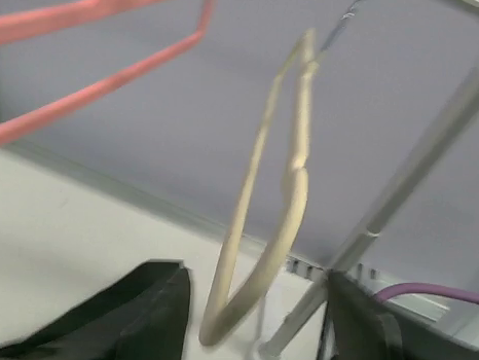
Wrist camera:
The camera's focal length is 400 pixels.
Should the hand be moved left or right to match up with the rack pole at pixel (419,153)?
Right.
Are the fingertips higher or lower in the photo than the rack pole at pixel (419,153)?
Lower.
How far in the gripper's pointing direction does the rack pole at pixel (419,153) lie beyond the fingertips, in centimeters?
15.6 cm.
